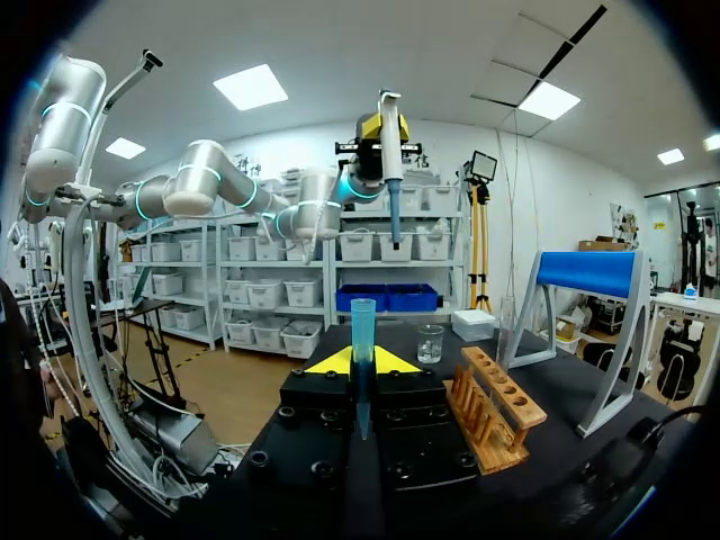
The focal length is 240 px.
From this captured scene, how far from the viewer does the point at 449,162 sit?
242.6 cm

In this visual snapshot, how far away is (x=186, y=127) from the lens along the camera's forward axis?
6.583ft

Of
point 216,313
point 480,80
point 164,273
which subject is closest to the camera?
point 480,80

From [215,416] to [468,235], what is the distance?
7.702ft

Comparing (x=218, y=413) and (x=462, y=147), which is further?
(x=462, y=147)

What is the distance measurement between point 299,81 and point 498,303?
3157 millimetres

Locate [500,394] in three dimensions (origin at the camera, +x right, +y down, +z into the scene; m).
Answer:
(0.174, 0.170, 0.235)

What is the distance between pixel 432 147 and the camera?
95.82 inches

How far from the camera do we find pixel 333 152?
98.63 inches

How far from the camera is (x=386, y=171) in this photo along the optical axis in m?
0.28

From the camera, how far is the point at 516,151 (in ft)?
7.75

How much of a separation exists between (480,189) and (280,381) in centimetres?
236.9

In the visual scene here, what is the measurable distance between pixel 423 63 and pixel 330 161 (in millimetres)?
1492

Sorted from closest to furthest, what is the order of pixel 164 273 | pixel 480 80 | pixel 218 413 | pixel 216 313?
pixel 218 413 → pixel 480 80 → pixel 216 313 → pixel 164 273

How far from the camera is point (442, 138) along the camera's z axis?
7.950 ft

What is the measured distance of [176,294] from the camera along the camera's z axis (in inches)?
91.04

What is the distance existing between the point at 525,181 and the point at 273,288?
10.270ft

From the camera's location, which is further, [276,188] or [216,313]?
[216,313]

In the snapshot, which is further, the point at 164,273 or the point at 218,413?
the point at 164,273

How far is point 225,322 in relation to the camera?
6.890ft

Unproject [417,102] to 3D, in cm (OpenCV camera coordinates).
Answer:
(57.0, -171.3, 208.6)

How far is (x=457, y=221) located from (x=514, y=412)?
222.8cm

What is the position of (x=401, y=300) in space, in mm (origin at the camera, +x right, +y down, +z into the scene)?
(296, 313, 1908)
